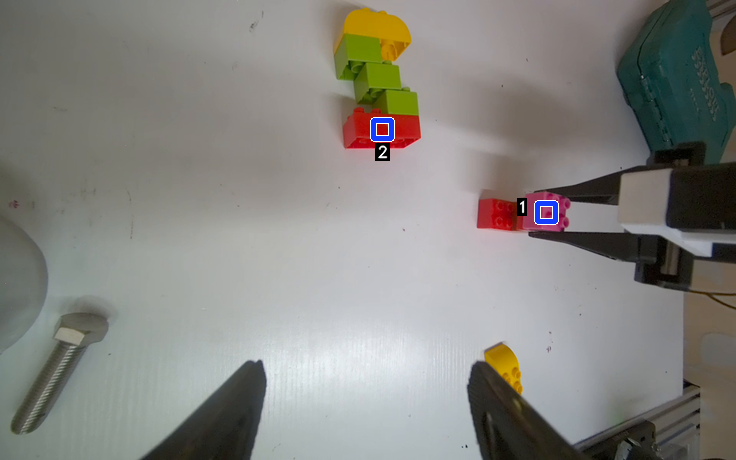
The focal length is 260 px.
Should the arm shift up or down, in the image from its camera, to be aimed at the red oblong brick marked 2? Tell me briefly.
In the picture, up.

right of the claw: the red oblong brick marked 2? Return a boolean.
True

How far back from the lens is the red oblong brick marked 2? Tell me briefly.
Estimated at 21.7 cm.

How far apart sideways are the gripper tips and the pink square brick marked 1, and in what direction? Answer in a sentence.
That's 17.9 cm to the right.

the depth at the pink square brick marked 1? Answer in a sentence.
The pink square brick marked 1 sits about 25.6 cm away.

